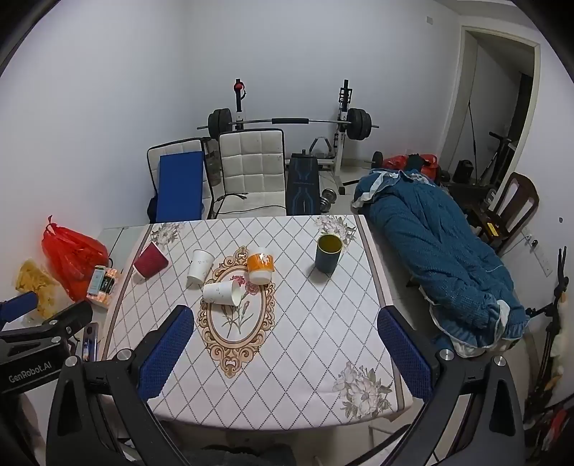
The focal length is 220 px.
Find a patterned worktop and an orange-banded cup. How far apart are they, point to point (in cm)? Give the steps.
Patterned worktop: at (316, 341), depth ≈ 52.9 cm
Orange-banded cup: at (261, 267), depth ≈ 60.5 cm
Offset across the image ≈ 23.5 cm
Depth offset = 60.5 − 52.9 = 7.6 cm
Straight-line distance = √(offset across the image² + depth offset²) = √(23.5² + 7.6²) = 24.7 cm
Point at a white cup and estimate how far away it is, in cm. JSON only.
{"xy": [221, 292], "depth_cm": 55.5}
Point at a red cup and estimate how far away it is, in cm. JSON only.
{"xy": [151, 264], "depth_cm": 62.7}
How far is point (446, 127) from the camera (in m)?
1.975
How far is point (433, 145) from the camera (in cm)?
222.3
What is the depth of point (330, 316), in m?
0.575
